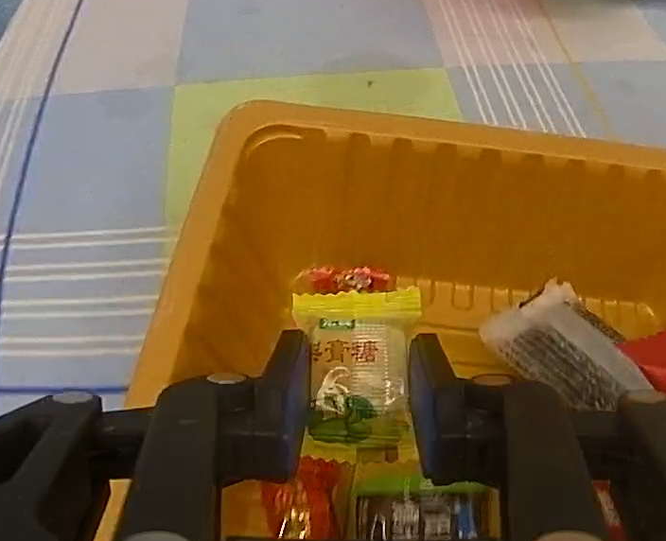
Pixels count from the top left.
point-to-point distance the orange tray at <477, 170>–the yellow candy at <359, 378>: 126 mm
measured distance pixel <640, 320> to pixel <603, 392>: 66 mm
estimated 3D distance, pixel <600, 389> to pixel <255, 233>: 135 mm
